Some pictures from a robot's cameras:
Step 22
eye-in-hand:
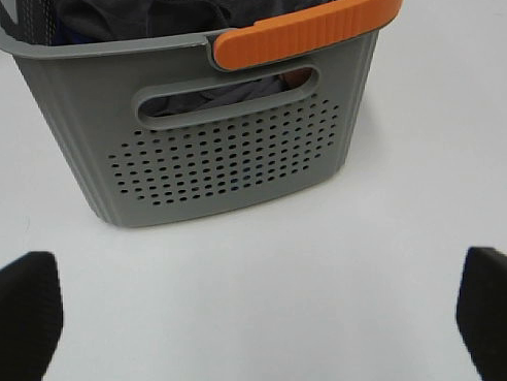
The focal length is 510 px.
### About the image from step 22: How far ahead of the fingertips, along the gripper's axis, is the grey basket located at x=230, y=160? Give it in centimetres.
24.7

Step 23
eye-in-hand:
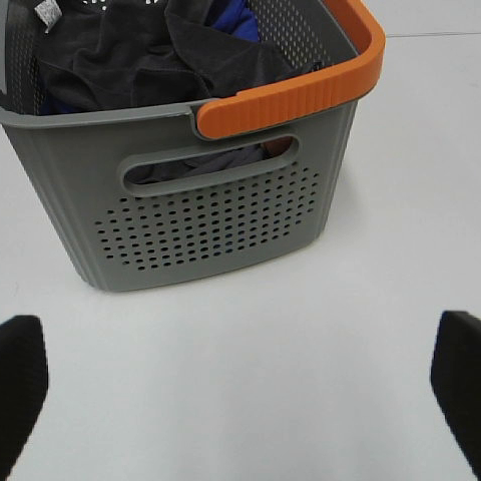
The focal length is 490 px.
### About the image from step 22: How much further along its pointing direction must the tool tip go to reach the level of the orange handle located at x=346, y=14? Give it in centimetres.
20.6

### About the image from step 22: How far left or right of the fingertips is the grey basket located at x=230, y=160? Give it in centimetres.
1.8 to the left

